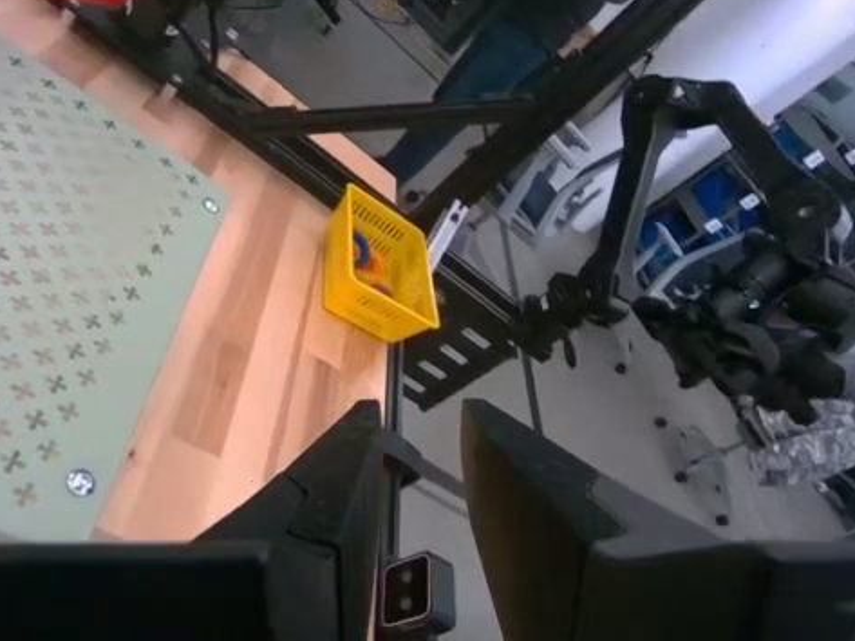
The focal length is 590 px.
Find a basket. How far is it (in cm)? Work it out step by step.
Position in the image: (398, 316)
Edge pixels: (327, 241), (434, 297)
Size in the image = √((434 - 327)² + (297 - 241)²) = 121 px
Physical size ≈ 12.7 cm
Distance from the camera = focal length × physical size / size in the image = 590 × 12.7 / 121 = 61.9 cm
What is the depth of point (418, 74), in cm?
425.3
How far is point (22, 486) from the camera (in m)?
0.180
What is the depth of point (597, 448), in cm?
293.5
